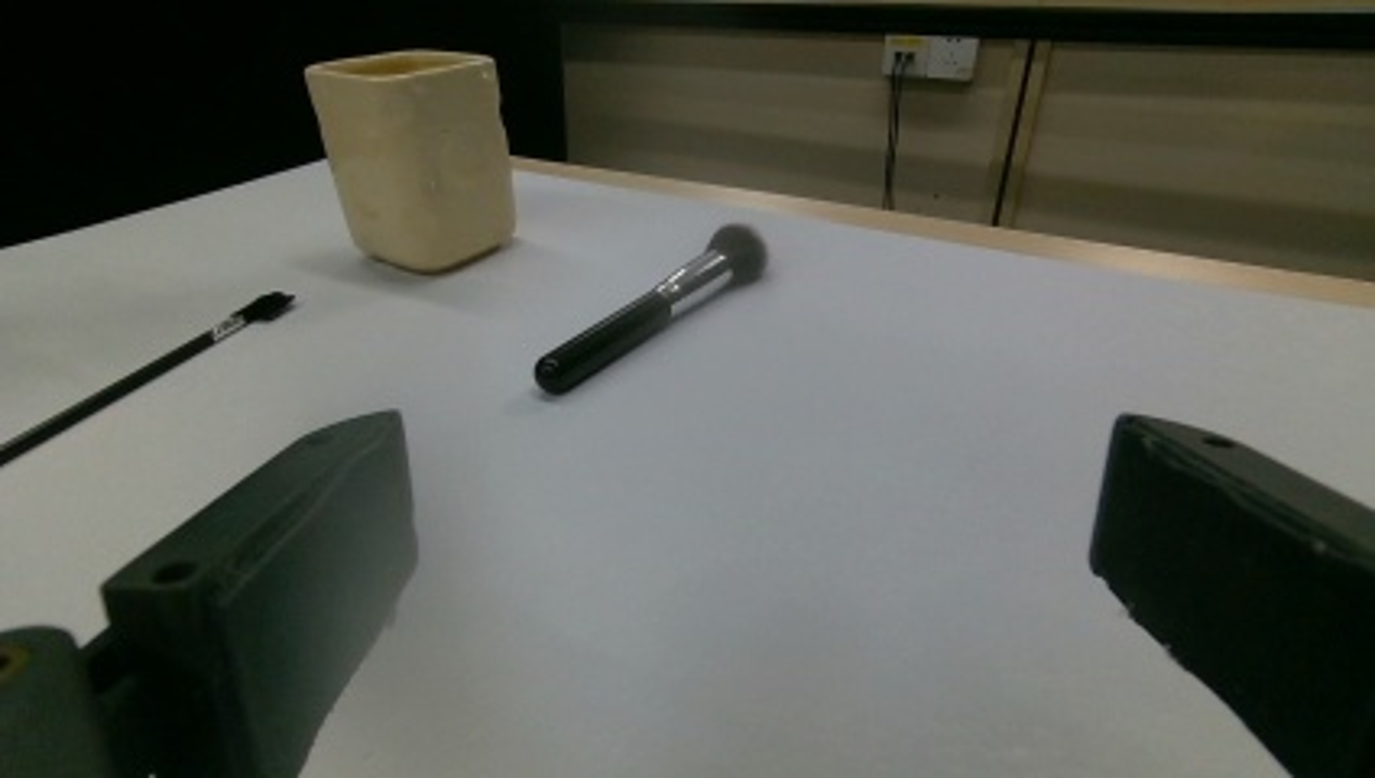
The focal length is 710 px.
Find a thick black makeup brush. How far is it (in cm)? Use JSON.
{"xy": [643, 309], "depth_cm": 33.2}
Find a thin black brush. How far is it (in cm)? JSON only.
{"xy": [141, 380], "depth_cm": 31.6}
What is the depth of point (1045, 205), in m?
1.405
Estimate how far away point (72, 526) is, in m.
0.239
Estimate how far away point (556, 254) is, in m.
0.432
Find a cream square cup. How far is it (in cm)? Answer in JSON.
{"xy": [419, 153], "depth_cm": 37.0}
